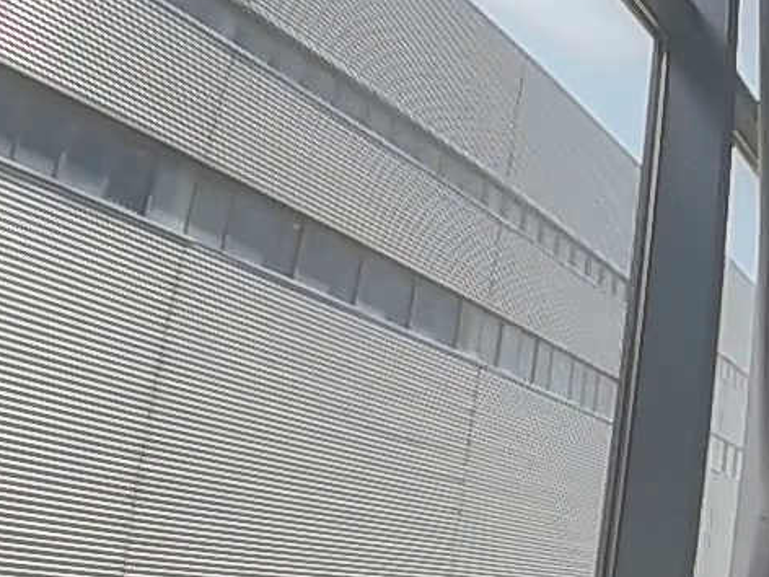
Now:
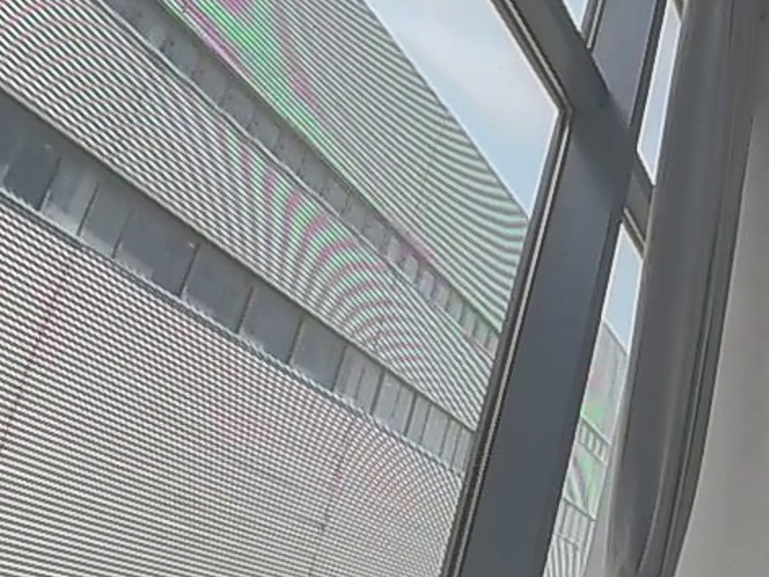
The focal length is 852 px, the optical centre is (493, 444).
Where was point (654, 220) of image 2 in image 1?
[763, 136]
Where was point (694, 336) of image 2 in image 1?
out of view
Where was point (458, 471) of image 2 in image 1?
[598, 413]
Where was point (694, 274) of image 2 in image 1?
out of view
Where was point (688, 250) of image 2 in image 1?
out of view
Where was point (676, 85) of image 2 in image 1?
out of view
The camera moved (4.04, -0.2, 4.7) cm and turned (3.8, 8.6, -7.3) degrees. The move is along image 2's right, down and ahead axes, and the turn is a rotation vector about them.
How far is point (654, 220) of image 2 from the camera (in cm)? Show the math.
In image 1: (763, 136)
Lens distortion: too large to triangulate
Estimated depth ≈ 189.2 cm
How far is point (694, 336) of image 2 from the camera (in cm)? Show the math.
In image 1: out of view, so can't triangulate
Estimated depth ≈ 182.4 cm
